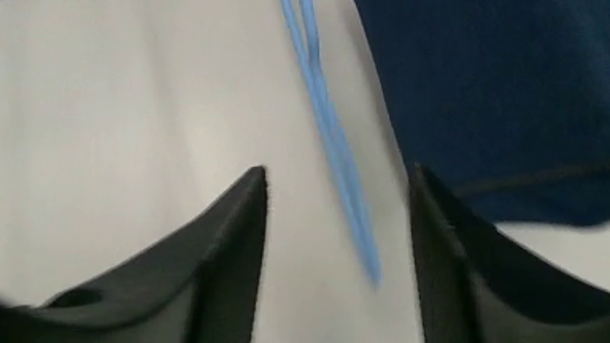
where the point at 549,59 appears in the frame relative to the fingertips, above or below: Above.
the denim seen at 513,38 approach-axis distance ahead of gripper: 11.1 centimetres.
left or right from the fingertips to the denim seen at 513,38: Right.
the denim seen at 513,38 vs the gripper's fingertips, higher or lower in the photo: Higher.
